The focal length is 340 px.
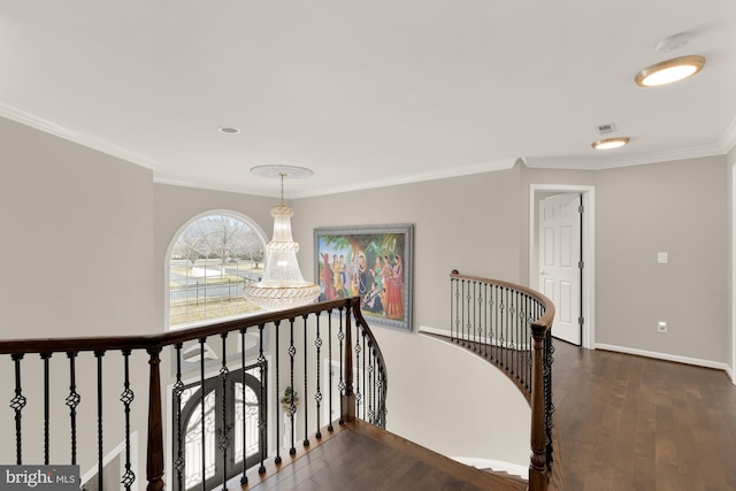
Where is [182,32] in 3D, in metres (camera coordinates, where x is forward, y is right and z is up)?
(1.66, -0.92, 1.05)

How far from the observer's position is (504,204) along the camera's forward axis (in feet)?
13.7

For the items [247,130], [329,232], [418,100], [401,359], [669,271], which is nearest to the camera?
[418,100]

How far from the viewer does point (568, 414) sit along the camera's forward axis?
266 centimetres

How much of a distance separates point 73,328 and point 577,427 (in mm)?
4343

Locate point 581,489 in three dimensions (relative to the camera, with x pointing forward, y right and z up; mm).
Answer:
(1878, 1189, -1359)

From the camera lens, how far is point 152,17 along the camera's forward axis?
5.09ft

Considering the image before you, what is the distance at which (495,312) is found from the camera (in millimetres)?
4293

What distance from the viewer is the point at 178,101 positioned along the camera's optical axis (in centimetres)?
245

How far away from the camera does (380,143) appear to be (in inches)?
136

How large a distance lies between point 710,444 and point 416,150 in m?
3.29

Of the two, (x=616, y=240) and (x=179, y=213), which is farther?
(x=179, y=213)

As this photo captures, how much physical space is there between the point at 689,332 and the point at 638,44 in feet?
11.3

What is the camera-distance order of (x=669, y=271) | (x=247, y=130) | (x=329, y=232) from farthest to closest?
(x=329, y=232), (x=669, y=271), (x=247, y=130)

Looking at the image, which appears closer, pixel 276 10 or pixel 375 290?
pixel 276 10

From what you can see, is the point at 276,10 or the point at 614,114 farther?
the point at 614,114

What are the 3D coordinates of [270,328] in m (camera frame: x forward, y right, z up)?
(6.89, -1.99, -1.69)

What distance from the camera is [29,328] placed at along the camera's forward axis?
2699 mm

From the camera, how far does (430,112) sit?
2.64 m

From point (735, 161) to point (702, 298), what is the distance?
1.43 metres

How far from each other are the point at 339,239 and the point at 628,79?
4.54 m

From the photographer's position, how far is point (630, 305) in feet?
13.0

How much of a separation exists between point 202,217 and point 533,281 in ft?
17.0
